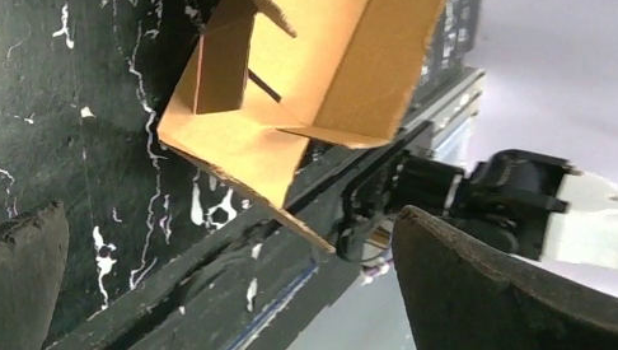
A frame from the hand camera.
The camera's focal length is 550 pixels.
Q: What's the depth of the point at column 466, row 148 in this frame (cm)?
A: 81.2cm, roughly.
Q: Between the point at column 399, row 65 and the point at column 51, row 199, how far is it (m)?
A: Roughly 0.203m in a straight line.
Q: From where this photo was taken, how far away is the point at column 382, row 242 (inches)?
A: The point at column 382, row 242 sits about 22.2in away.
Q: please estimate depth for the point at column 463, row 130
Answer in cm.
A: 77.1cm from the camera.
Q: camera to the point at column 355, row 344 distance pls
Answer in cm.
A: That's 61.5cm.
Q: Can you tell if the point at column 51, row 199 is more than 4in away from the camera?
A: Yes
